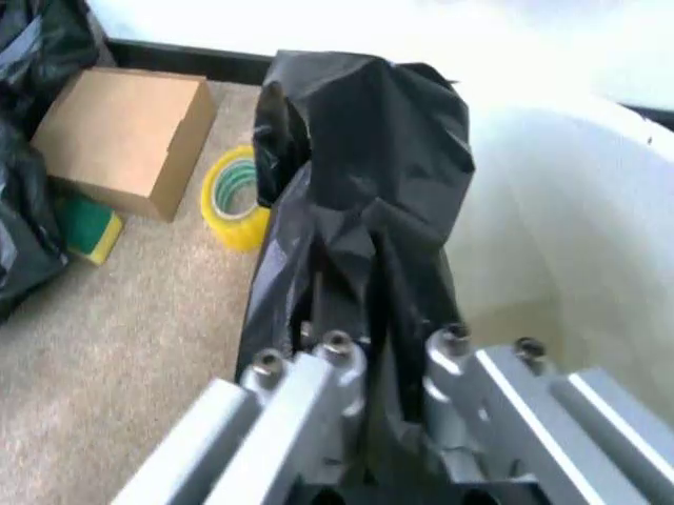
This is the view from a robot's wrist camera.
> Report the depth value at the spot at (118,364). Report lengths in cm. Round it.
About 48 centimetres.
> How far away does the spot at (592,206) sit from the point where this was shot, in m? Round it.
About 0.22 metres.
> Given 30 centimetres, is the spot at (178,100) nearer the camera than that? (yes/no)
No.
